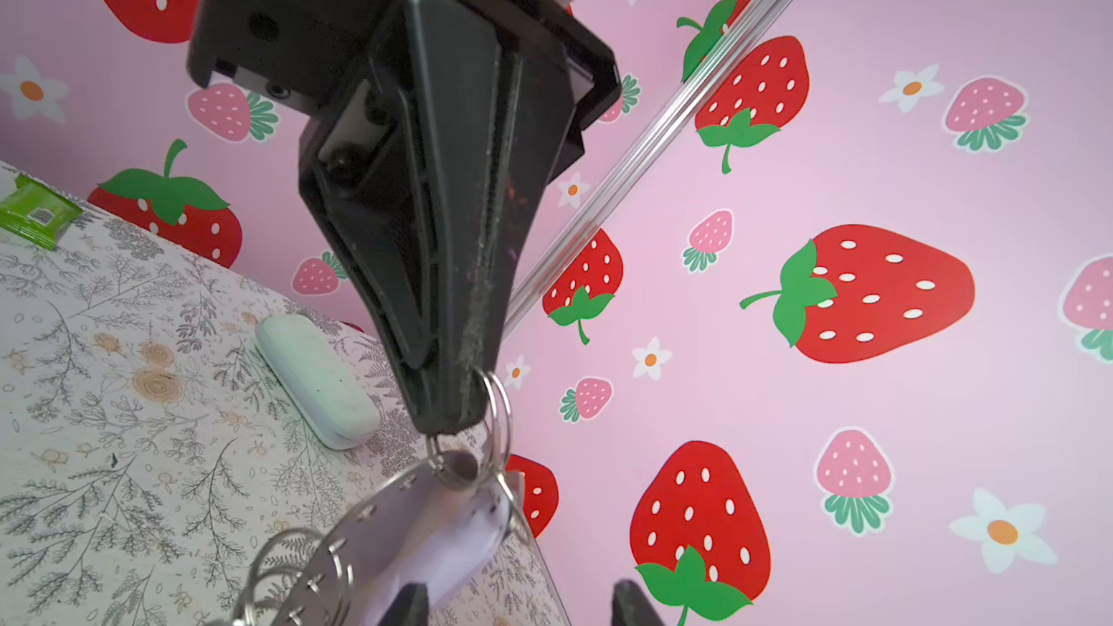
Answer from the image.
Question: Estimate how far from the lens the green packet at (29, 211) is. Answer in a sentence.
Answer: In camera coordinates, the green packet at (29, 211) has a depth of 45.2 cm.

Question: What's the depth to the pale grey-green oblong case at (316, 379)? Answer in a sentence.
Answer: The camera is separated from the pale grey-green oblong case at (316, 379) by 53.2 cm.

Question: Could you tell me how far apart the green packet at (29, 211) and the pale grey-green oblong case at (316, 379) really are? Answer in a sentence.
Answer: The green packet at (29, 211) and the pale grey-green oblong case at (316, 379) are 29.5 cm apart.

